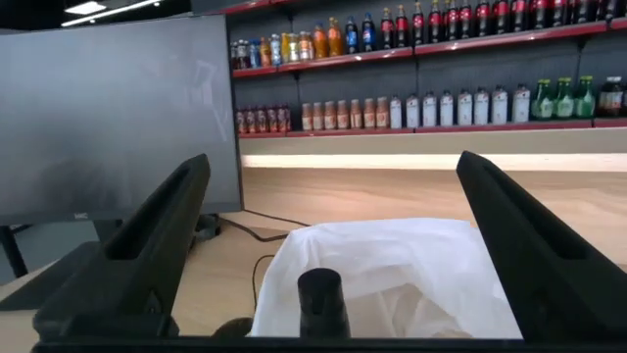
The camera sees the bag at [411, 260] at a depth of 33.4cm.
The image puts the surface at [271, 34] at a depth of 198.9cm.
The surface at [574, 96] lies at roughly 155.9cm from the camera.
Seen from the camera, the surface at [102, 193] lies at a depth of 49.5cm.
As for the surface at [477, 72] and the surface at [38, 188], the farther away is the surface at [477, 72].
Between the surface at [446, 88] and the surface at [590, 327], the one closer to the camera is the surface at [590, 327].
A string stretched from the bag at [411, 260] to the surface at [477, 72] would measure 169.4cm.
